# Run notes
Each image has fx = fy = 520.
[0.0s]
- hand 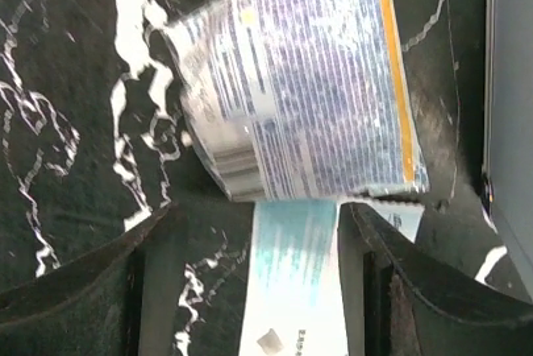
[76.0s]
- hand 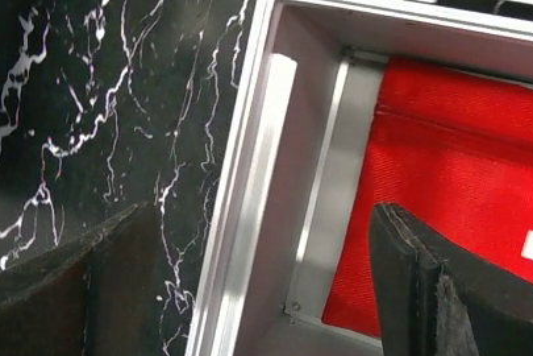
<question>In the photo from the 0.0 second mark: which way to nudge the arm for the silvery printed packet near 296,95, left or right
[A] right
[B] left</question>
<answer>A</answer>
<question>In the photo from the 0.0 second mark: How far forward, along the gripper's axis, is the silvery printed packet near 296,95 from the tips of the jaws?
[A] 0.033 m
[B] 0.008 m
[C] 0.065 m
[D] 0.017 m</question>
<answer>A</answer>
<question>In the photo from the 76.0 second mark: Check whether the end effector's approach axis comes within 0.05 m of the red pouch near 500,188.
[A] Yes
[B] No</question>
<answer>B</answer>
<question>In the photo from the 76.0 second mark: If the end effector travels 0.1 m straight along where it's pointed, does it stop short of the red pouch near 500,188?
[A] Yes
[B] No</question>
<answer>B</answer>
